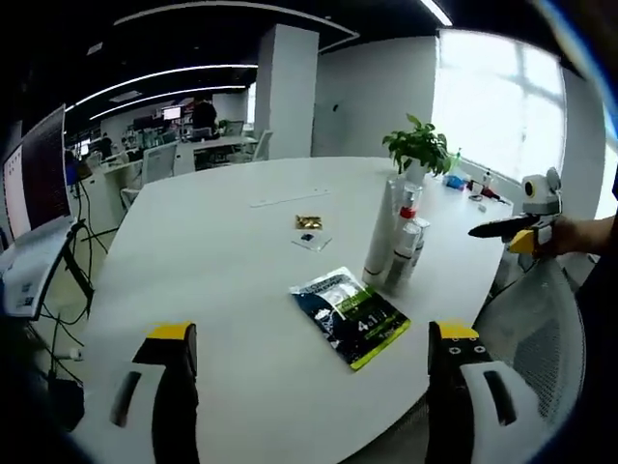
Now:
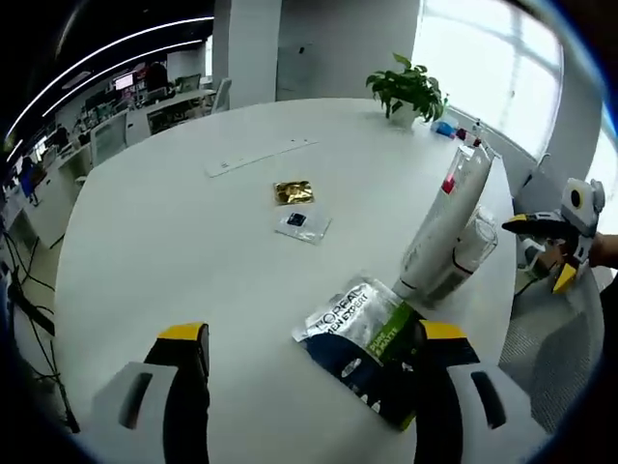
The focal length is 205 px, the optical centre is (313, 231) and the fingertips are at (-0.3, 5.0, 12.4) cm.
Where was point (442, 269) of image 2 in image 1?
[388, 258]
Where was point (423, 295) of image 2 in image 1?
[381, 282]
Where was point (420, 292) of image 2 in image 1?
[379, 279]
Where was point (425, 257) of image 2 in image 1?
[373, 247]
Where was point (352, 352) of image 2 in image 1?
[325, 306]
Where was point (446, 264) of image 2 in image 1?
[390, 254]
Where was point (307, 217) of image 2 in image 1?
[314, 236]
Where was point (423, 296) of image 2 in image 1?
[381, 282]
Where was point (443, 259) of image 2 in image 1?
[386, 249]
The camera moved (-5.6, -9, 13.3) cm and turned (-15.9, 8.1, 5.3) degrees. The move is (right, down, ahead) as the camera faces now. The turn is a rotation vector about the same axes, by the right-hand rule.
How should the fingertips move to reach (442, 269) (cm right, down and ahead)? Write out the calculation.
Same point in image 1: (388, 258)
Lens distortion: too large to triangulate
Estimated depth ≈ 17.0 cm
Right of the camera ≈ 12.8 cm
Down from the camera ≈ 3.7 cm
Offset = (right, down, depth) − fingertips = (12.8, 3.7, 17.0) − (-0.3, 5.0, 12.4) = (13.1, -1.3, 4.6) cm
Between the fingers? no
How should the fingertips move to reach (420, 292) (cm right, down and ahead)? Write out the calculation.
Same point in image 1: (379, 279)
Lens distortion: too large to triangulate
Estimated depth ≈ 20.3 cm
Right of the camera ≈ 12.2 cm
Down from the camera ≈ 6.9 cm
Offset = (right, down, depth) − fingertips = (12.2, 6.9, 20.3) − (-0.3, 5.0, 12.4) = (12.5, 1.9, 7.9) cm
Between the fingers? no
